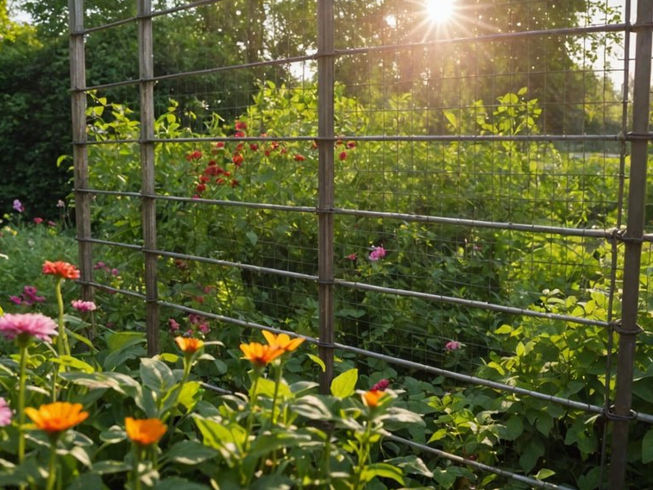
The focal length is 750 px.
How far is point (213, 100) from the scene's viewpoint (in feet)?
10.6

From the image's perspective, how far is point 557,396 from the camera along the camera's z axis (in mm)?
2092

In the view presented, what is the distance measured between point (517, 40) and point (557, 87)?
0.38m

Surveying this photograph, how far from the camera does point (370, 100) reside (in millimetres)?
2423

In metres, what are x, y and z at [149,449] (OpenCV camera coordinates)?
(-0.29, 0.34, 1.24)

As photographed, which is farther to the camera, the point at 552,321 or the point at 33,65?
the point at 33,65

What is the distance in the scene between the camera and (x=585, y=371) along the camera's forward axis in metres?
2.10

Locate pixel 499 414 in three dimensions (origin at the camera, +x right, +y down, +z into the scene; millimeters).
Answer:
(555, 546, 2433)

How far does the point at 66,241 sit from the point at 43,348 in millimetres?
4728

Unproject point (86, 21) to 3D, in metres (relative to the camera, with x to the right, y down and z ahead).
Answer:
(-3.42, -3.18, 10.72)

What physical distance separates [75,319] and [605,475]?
1467 millimetres

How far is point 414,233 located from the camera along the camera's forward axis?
11.1 feet

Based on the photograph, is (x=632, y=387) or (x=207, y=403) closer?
(x=207, y=403)

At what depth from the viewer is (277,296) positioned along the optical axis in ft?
10.5

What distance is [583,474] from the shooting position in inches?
85.4

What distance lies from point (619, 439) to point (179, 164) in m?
2.76

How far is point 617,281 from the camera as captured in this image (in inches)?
90.4

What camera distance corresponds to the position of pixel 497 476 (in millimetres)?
2135

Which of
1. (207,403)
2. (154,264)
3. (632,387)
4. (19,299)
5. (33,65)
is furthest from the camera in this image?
(33,65)

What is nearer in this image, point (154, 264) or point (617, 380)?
point (617, 380)

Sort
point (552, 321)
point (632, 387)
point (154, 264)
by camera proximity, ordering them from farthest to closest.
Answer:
point (154, 264), point (552, 321), point (632, 387)

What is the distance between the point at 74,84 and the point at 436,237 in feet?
5.84

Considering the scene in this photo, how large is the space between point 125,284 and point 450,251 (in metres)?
1.70
